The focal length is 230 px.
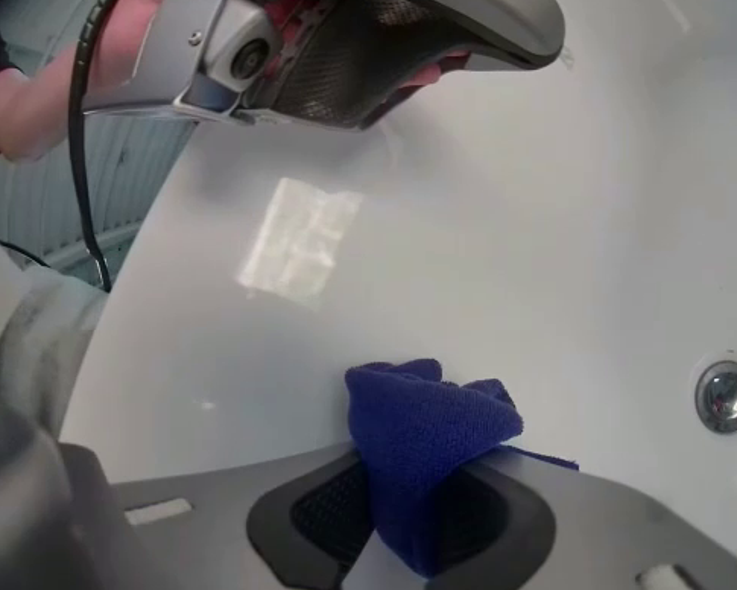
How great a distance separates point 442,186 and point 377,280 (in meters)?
0.09

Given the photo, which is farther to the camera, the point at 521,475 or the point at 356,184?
the point at 356,184

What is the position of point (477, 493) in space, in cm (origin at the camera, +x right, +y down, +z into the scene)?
(3.4, 6.5, 5.3)

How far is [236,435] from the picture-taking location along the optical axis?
12.0cm

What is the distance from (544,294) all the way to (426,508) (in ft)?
0.62

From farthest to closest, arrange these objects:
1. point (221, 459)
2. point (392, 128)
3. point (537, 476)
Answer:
1. point (392, 128)
2. point (221, 459)
3. point (537, 476)

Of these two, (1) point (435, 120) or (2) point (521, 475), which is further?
(1) point (435, 120)

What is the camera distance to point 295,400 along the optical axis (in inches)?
5.12

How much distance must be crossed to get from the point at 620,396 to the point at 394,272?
29.7cm

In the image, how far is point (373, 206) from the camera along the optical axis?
0.16m

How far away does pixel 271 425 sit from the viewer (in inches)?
4.93

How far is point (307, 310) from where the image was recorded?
14.0 cm

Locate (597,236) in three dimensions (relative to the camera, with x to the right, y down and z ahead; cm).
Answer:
(25.1, -7.7, 18.0)

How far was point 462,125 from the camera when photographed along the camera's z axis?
0.552 feet

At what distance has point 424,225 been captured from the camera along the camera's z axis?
0.16m

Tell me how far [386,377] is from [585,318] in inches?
8.86

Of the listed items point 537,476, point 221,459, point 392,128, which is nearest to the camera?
point 537,476

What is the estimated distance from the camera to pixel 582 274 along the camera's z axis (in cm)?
17.5

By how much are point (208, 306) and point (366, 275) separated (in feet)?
0.33

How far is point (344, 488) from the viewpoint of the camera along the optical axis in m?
0.07

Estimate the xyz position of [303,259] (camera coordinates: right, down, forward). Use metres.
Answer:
(-0.041, -0.023, 0.147)

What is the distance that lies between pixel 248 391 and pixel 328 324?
0.210 feet

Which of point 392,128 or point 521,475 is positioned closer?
point 521,475
